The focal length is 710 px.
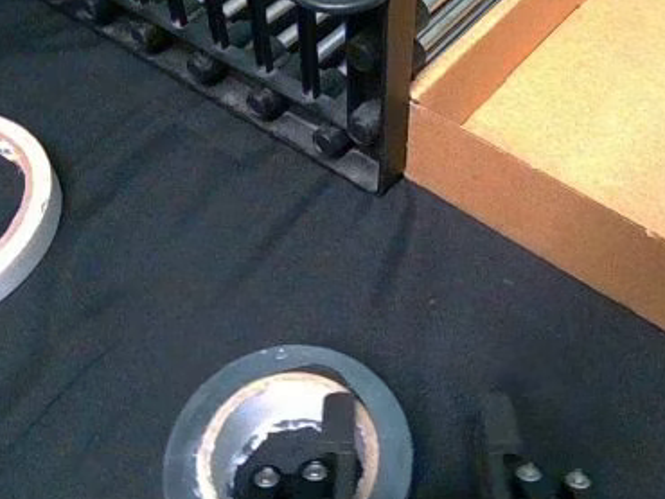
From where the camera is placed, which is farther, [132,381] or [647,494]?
[132,381]

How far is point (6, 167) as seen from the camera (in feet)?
0.87

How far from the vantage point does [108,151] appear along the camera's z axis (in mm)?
268

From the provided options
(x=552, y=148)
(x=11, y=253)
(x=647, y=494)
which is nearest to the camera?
(x=647, y=494)

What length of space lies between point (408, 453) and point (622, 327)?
0.260ft

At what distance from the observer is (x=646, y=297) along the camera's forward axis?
0.682 ft

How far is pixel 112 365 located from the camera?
0.22 metres

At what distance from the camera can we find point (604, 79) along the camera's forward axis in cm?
27.9

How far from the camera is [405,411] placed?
203 millimetres

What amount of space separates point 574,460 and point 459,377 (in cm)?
3.9

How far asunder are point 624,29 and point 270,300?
199mm

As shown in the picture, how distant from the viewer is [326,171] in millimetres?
257

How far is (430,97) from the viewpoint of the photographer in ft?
0.76

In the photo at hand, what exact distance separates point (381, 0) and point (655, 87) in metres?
0.15

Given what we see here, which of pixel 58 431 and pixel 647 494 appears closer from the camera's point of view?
pixel 647 494

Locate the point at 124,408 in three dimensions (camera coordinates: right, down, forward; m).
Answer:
(-0.058, 0.045, 0.208)

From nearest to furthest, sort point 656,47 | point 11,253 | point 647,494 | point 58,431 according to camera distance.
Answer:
point 647,494 < point 58,431 < point 11,253 < point 656,47

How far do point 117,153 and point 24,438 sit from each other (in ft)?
0.35

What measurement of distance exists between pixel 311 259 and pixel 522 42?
0.411 feet

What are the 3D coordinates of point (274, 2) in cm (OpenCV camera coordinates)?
(-2.5, -10.6, 30.1)

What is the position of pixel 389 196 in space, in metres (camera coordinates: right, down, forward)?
(0.020, -0.019, 0.249)

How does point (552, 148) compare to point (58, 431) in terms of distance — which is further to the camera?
point (552, 148)

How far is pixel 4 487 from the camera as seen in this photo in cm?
19.7
